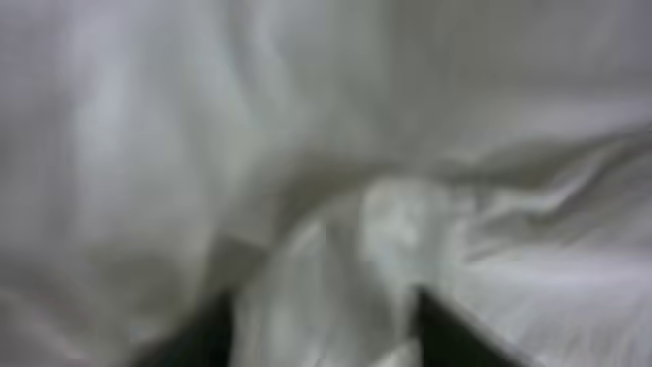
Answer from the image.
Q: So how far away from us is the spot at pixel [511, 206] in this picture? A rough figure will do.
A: 138 mm
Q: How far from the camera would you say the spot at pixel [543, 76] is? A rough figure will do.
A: 131 mm
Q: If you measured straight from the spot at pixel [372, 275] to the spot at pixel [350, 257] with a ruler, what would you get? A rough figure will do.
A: 12 mm
